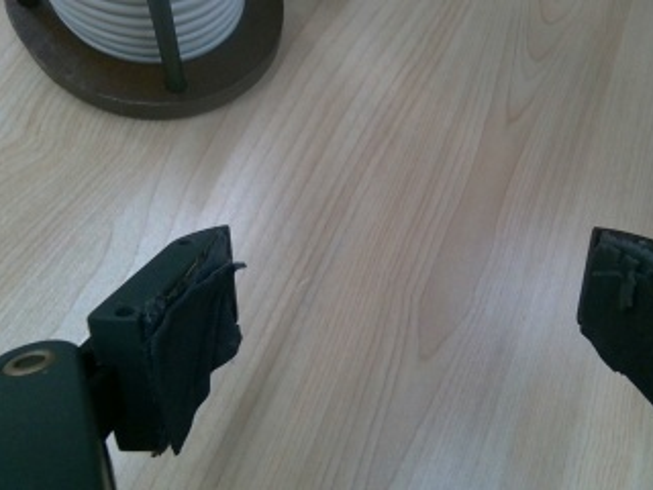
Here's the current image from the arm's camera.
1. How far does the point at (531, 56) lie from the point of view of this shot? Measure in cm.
23.1 cm
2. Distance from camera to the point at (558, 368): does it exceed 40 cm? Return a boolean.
false
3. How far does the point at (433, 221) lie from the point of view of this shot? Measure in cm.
19.3 cm
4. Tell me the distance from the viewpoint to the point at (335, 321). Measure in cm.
17.4 cm
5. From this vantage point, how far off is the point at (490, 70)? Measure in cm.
22.3 cm
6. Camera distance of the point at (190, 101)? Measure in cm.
17.9 cm
